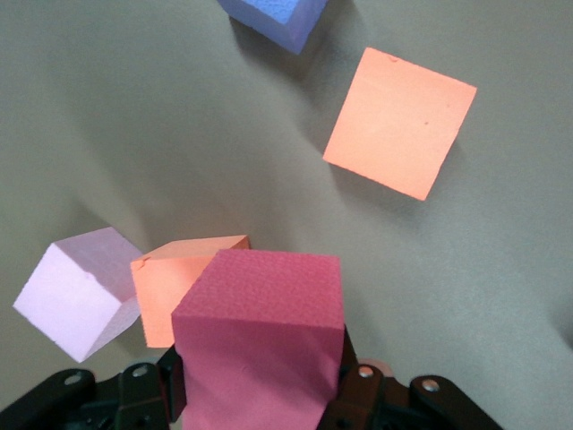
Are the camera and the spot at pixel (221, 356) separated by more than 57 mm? Yes
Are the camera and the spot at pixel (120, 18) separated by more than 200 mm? Yes
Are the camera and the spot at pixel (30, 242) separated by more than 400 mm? No
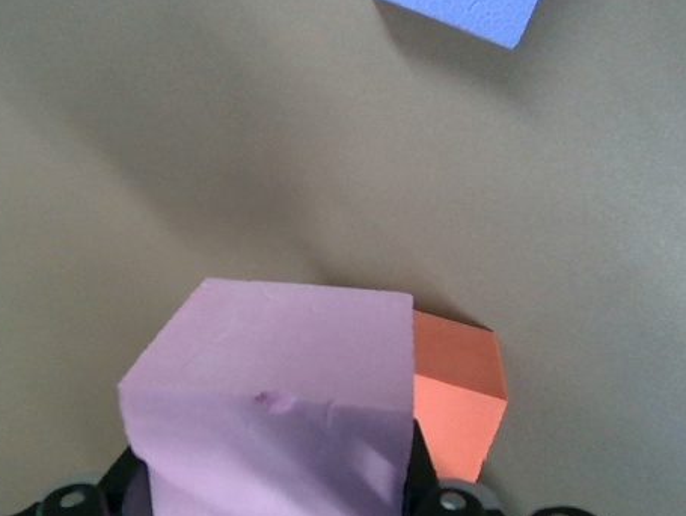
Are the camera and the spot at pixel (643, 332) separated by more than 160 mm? Yes
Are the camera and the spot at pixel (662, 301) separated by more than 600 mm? No
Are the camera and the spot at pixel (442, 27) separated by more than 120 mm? Yes
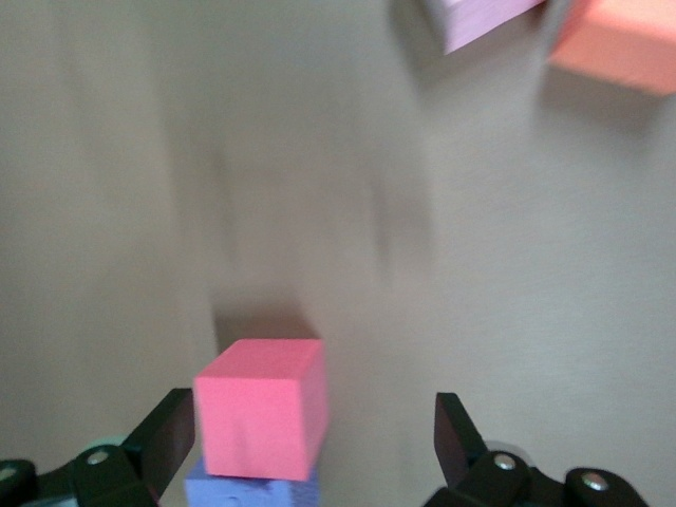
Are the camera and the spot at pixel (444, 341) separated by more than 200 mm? Yes
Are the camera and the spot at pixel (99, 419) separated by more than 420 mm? No
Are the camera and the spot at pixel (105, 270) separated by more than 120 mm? Yes
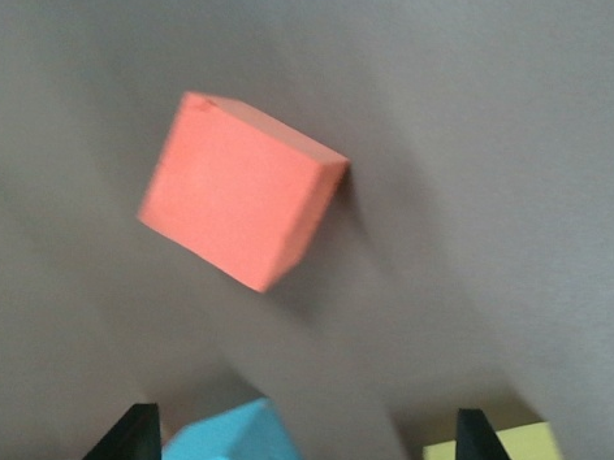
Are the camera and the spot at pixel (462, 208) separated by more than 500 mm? No
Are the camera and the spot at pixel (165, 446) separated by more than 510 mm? No
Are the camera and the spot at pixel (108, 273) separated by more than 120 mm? Yes
